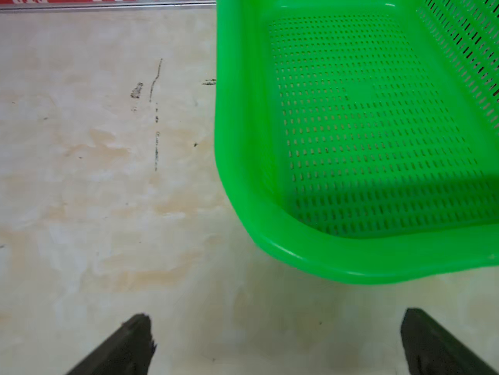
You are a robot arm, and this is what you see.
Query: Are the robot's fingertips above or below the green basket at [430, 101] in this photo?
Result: In the photo, the robot's fingertips are below the green basket at [430, 101].
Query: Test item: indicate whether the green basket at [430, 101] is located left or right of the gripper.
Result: Pretty sure it's right.
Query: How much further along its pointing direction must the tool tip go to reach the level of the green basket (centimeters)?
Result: About 21 cm along the axis.
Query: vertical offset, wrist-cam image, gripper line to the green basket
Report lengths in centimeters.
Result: 4 cm up relative to the gripper axis.
